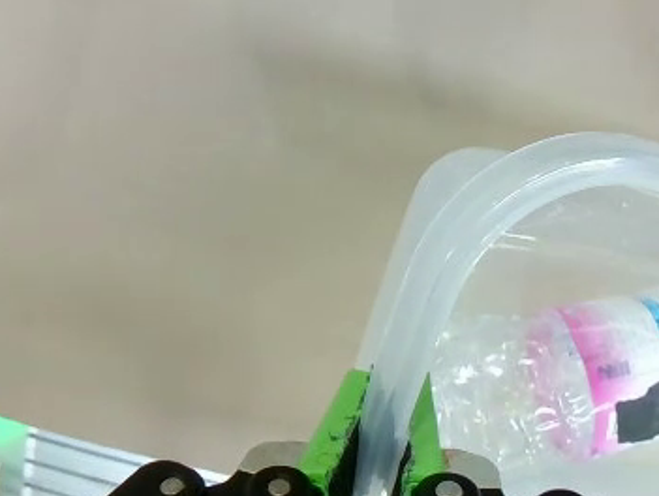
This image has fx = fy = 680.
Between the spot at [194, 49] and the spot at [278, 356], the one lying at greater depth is the spot at [278, 356].
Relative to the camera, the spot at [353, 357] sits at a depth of 16.6 in.
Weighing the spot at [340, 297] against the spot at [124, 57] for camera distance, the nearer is the spot at [124, 57].
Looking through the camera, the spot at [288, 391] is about 16.7 in away.
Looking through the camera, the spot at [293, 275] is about 15.8 in away.
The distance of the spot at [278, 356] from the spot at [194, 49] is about 7.4 in.
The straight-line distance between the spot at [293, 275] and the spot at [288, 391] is 3.1 in.
